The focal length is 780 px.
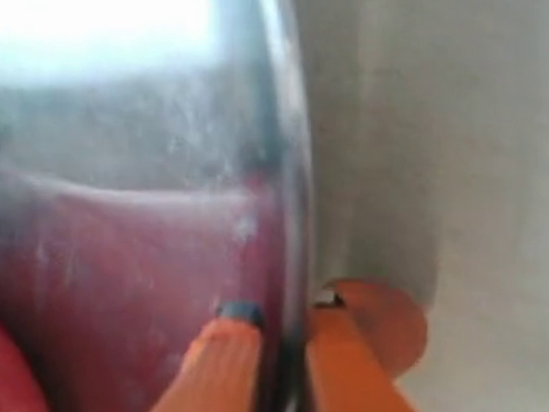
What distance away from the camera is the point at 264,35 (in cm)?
12.5

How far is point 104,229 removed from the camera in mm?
148

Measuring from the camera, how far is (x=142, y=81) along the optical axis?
0.449ft

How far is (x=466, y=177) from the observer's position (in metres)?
0.131

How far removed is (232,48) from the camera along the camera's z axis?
0.127 metres

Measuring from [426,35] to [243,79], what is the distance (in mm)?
31

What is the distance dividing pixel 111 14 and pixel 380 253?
6.5cm

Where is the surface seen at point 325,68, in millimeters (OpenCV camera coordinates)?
(9, -25, 139)

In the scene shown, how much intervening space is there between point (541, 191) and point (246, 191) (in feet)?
0.157

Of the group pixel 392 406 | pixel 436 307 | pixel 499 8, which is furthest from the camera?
pixel 436 307

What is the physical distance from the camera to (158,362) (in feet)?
0.478

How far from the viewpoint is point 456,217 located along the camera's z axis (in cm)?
13.4

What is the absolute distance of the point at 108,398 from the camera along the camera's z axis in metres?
0.153

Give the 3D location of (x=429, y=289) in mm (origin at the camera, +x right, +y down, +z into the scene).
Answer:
(28, 15, 140)

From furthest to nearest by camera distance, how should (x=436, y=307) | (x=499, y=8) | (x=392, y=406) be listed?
(x=436, y=307) → (x=499, y=8) → (x=392, y=406)

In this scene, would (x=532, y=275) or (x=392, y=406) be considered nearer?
(x=392, y=406)

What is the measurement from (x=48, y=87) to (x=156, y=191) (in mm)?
30

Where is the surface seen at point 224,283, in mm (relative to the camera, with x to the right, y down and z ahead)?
(-9, 13, 135)

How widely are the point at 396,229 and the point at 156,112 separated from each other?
0.048 metres

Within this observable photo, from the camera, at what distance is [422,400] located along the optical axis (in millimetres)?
147

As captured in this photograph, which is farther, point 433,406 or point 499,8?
point 433,406
